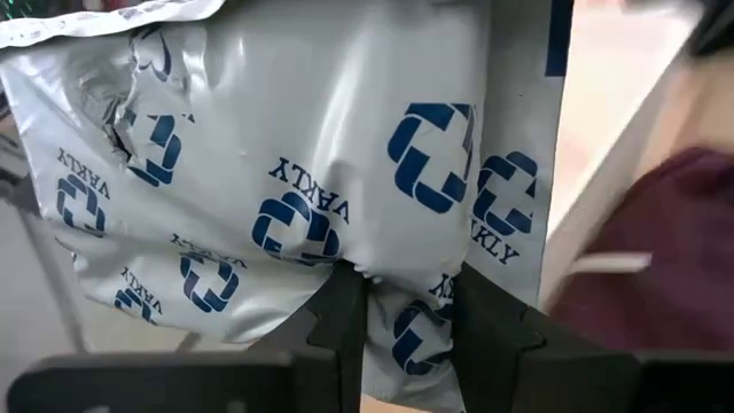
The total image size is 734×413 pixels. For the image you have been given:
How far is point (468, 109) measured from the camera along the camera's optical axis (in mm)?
89

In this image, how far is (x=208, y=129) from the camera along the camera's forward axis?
0.10 meters

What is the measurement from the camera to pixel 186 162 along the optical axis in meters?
0.11

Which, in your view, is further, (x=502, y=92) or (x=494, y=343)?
(x=502, y=92)

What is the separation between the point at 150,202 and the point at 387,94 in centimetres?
8.1

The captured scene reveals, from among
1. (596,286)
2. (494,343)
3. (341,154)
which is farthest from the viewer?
(596,286)

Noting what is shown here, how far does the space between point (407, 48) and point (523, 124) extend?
44 millimetres

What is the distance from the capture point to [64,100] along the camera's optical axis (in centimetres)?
11.7

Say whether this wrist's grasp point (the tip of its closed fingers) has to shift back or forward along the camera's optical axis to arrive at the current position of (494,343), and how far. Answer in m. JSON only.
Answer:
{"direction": "back", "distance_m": 0.042}

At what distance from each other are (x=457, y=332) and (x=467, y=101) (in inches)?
2.15

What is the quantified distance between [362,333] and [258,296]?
0.04m

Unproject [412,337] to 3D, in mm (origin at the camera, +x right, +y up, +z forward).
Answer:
(11, -34, 99)

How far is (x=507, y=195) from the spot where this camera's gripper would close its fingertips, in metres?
0.04

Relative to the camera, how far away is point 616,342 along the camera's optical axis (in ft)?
1.21

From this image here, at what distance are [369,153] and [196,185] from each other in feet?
0.18

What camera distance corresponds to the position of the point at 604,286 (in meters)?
0.41

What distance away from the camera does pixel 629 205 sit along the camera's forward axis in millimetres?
472

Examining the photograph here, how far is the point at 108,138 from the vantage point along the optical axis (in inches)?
4.56

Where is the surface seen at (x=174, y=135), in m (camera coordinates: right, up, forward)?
(-0.057, 0.022, 0.108)

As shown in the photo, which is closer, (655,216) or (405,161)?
(405,161)

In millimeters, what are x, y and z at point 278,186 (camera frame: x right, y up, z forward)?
(-25, 7, 103)

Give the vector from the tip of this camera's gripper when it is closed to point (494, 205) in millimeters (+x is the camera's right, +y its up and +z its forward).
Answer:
(29, 20, 7)

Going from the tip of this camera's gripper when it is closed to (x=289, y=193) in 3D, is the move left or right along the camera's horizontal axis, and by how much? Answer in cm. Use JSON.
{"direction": "left", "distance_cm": 3.2}

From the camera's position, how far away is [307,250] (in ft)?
0.34

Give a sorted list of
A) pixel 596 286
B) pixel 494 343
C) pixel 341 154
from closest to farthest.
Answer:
pixel 494 343
pixel 341 154
pixel 596 286

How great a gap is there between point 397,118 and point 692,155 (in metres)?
0.58
